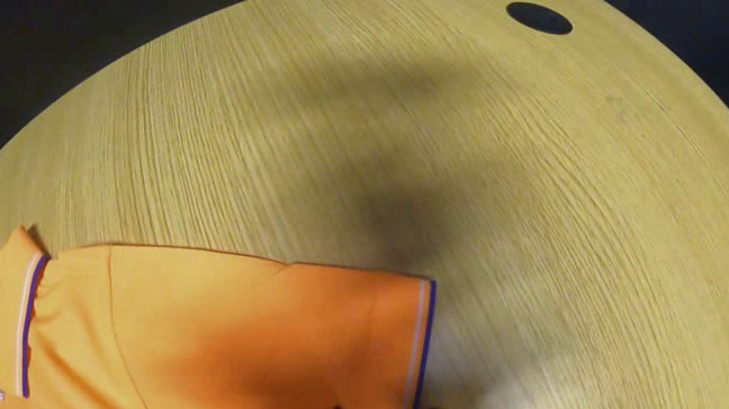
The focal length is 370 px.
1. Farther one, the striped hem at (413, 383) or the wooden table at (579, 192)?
Farther: the wooden table
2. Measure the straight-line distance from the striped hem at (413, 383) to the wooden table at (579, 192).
I get 0.13 metres.
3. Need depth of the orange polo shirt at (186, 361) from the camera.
Around 0.13 metres.
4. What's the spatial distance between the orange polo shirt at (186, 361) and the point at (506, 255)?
Straight line: 0.15 metres.
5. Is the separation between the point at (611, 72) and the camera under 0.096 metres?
No
